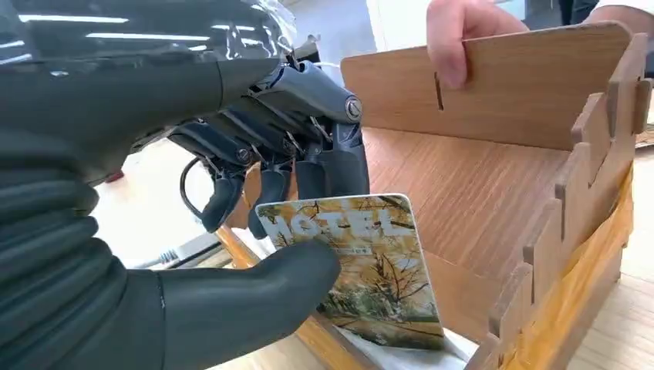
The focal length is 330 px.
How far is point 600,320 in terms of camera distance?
0.215m

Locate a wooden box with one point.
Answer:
(493,193)
